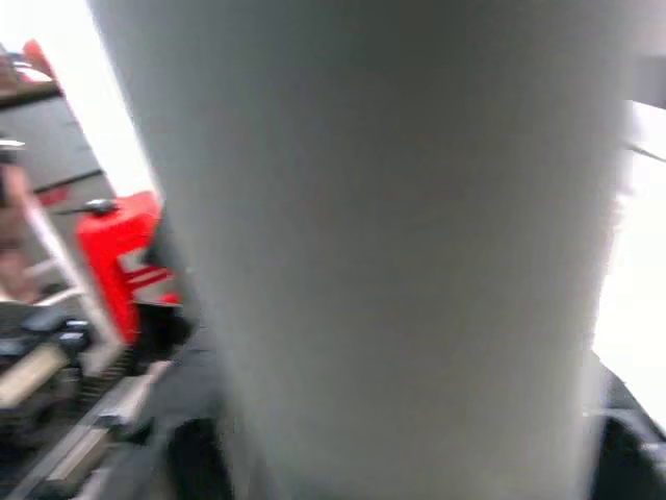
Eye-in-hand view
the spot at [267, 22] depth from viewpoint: 1.7 inches
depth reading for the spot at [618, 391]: 2.6 inches
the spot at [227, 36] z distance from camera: 1.7 inches
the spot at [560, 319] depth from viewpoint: 2.2 inches
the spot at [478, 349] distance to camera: 2.1 inches
